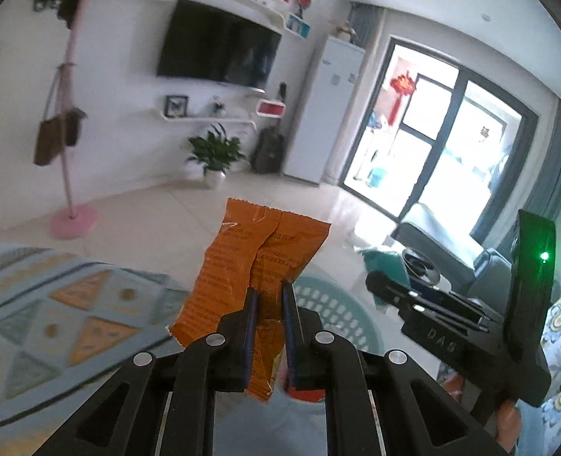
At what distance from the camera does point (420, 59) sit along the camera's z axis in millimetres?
2488

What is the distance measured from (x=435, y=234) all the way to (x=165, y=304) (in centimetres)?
181.3

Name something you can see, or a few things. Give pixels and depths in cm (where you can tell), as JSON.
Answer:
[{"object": "grey sofa", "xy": [452, 245], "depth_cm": 145.8}, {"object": "patterned rug", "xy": [40, 319]}, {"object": "wall TV", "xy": [218, 44], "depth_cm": 132.2}, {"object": "orange snack wrapper", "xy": [248, 258], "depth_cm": 12.7}, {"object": "pink coat stand", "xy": [67, 179]}, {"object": "potted plant", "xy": [215, 158], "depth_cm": 175.4}]

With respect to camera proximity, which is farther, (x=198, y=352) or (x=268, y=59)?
(x=268, y=59)

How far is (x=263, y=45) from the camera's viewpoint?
158.9cm

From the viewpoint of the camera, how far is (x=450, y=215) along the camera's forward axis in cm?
273.7

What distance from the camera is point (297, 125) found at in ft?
7.666

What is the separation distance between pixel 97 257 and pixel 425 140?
4.241 meters

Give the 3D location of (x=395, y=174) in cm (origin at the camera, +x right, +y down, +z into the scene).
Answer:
(188.5, -88.2, 350.6)

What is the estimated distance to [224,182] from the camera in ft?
6.854

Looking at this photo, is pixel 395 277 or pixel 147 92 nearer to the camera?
pixel 395 277

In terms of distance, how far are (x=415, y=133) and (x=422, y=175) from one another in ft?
4.672

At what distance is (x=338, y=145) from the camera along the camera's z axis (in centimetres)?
264.1

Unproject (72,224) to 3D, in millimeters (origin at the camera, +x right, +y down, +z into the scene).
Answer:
(-1316, -35, 1066)

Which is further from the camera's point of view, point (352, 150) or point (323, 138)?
point (352, 150)

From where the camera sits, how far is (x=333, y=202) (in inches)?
98.00

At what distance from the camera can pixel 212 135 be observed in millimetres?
1771

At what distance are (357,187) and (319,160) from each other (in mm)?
874
